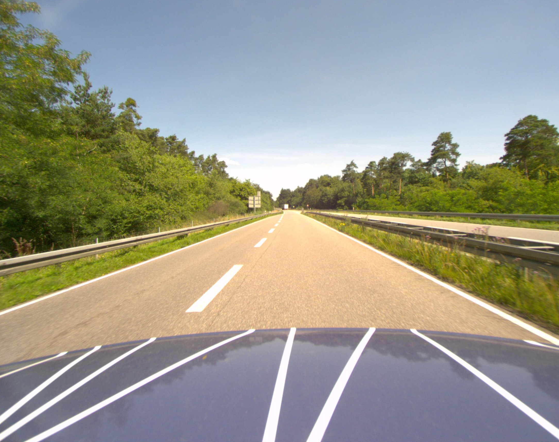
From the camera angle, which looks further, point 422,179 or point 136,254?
point 422,179

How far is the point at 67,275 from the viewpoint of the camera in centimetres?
638

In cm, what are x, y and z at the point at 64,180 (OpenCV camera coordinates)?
(-827, -160, 952)

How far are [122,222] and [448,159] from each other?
54.2 m

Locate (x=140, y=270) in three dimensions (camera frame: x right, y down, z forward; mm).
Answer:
(-4108, 1467, 7327)

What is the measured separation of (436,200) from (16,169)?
30410 millimetres

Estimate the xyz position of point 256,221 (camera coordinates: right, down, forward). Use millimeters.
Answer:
(-2918, -15, 31183)

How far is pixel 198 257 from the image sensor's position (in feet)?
29.0

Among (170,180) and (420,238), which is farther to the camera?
(170,180)

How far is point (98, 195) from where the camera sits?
16.3 metres

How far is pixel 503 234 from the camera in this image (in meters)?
11.0

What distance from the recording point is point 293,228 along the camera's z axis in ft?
63.8

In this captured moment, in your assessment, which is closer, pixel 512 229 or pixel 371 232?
pixel 371 232

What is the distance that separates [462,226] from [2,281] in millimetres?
20774

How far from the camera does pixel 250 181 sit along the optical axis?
54413mm

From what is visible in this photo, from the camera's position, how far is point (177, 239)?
12223 millimetres

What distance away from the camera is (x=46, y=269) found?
5704 mm

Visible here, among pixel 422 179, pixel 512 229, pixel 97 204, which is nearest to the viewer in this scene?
pixel 512 229

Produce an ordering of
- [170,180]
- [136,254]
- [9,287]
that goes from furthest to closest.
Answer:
[170,180] → [136,254] → [9,287]

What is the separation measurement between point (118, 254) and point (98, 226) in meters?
9.22

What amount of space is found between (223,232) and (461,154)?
167 ft

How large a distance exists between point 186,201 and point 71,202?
21.0 metres

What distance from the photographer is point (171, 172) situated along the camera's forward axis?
2952 centimetres
